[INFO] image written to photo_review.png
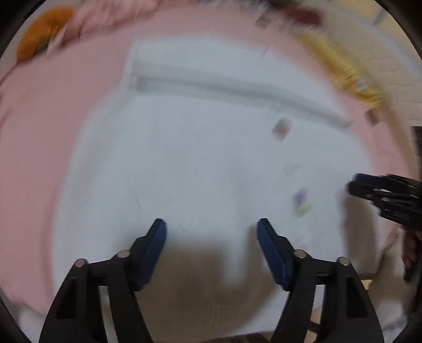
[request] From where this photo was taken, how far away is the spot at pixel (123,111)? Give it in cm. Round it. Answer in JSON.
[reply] {"value_cm": 15}
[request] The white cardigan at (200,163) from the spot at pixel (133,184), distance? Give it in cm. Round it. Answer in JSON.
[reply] {"value_cm": 6}
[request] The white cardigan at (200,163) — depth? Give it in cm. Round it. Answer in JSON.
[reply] {"value_cm": 15}
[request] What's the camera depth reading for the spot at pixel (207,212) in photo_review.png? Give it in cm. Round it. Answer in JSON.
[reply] {"value_cm": 13}
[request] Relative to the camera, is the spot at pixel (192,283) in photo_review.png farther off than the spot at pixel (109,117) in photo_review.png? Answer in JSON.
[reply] {"value": false}
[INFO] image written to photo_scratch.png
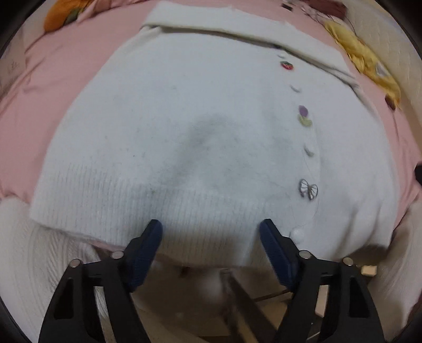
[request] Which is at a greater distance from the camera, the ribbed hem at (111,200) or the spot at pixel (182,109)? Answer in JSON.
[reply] {"value": "spot at pixel (182,109)"}
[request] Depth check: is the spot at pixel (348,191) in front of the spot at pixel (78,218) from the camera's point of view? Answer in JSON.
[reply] {"value": false}
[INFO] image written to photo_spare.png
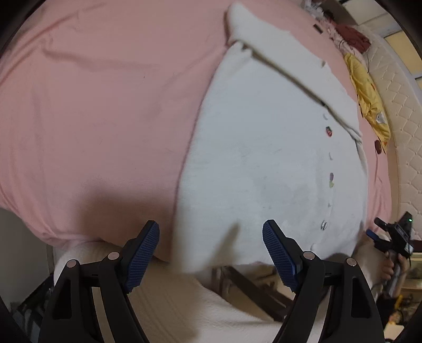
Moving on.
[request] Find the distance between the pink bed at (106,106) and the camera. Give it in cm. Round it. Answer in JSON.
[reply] {"value_cm": 12}
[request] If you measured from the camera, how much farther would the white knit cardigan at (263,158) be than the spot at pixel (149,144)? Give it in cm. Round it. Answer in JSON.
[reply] {"value_cm": 4}
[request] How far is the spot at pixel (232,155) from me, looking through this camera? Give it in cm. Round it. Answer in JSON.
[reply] {"value_cm": 16}
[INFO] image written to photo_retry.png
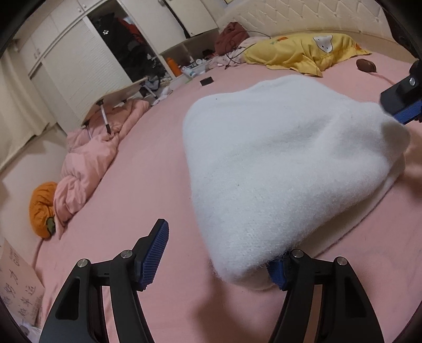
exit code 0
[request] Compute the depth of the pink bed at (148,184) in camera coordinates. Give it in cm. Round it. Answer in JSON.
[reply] {"value_cm": 31}
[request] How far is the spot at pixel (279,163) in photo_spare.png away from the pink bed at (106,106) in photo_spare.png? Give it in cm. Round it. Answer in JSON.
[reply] {"value_cm": 20}
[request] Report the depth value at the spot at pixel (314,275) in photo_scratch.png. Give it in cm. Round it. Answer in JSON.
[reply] {"value_cm": 5}
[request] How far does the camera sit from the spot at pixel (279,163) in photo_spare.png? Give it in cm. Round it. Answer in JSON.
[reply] {"value_cm": 18}
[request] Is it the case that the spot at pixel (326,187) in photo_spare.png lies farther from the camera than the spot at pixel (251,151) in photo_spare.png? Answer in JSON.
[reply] {"value": true}
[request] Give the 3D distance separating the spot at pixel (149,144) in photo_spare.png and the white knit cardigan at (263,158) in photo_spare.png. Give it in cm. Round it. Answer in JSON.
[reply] {"value_cm": 12}
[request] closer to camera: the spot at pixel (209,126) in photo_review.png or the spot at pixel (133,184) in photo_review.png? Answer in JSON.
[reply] {"value": "spot at pixel (133,184) in photo_review.png"}
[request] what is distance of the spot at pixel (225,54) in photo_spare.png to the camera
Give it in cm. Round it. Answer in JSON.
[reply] {"value_cm": 17}
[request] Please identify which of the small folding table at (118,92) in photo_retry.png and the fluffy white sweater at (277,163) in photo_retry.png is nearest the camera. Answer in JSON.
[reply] {"value": "fluffy white sweater"}
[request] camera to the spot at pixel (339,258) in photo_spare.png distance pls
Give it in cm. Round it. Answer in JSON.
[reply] {"value_cm": 24}
